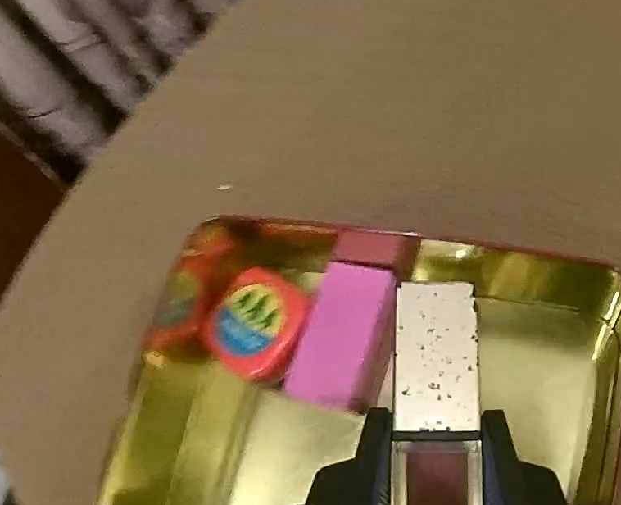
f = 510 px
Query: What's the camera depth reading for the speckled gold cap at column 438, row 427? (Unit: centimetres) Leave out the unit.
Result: 10.6
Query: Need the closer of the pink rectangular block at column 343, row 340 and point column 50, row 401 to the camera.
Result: pink rectangular block at column 343, row 340
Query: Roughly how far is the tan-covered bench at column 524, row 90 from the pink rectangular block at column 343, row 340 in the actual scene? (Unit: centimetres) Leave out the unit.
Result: 17.1
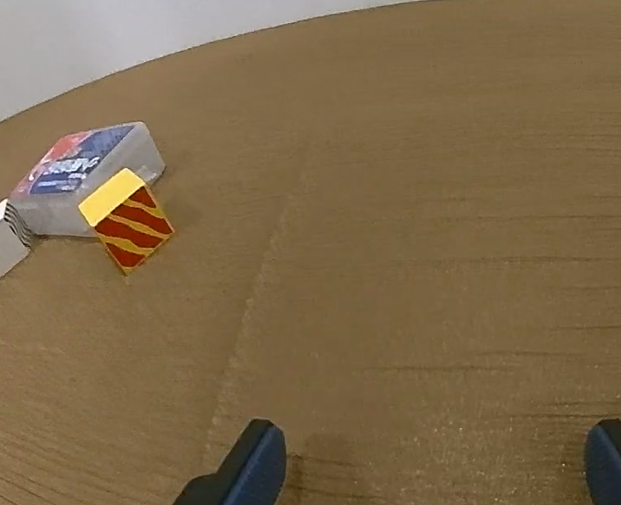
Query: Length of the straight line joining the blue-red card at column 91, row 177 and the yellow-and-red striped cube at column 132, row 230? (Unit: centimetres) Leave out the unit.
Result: 4.6
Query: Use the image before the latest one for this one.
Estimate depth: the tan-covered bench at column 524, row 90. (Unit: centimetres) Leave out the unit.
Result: 25.0
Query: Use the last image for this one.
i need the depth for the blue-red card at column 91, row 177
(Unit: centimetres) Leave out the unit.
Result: 24.5
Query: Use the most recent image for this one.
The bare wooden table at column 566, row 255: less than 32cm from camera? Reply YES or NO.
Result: YES
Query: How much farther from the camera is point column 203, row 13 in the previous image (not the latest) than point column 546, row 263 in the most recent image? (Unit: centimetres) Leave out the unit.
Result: 52.4
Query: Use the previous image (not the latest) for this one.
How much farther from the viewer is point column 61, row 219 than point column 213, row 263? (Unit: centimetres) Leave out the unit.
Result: 10.6
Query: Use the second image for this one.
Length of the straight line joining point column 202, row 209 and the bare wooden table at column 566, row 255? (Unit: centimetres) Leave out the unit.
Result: 17.1
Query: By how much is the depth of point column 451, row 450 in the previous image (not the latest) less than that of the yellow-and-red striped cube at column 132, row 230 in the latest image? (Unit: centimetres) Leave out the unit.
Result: 12.4
